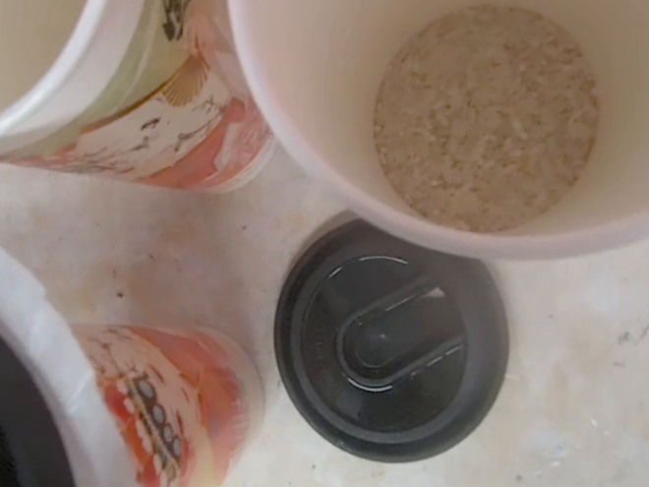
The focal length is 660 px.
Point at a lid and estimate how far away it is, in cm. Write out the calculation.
Location: (389, 314)
Endpoints: (277, 310), (499, 386)
Apparent size = √((499 - 277)² + (386 - 310)²) = 235 px
Actual size ≈ 8.6 cm
Distance from the camera = focal length × actual size / apparent size = 660 × 8.6 / 235 = 24.2 cm
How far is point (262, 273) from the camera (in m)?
0.281
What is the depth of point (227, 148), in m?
0.222
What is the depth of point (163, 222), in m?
0.294
